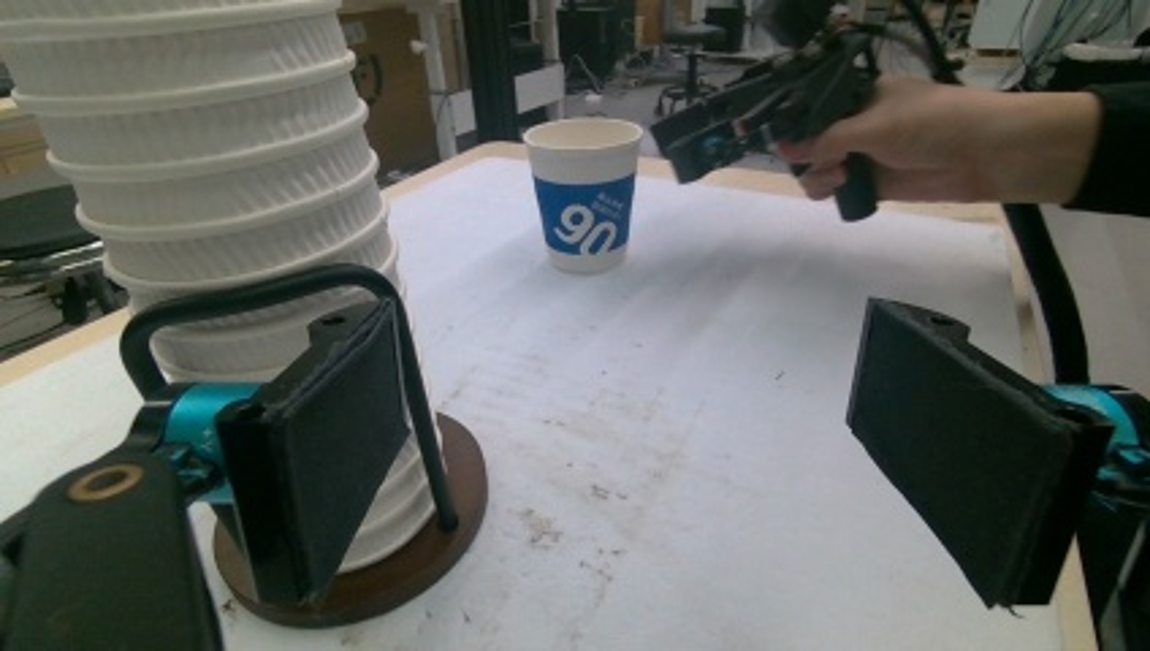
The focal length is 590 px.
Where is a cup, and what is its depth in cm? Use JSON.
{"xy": [576, 169], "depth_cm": 36.8}
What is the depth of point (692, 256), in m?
0.43
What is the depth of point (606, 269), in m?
0.42
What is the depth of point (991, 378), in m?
0.07
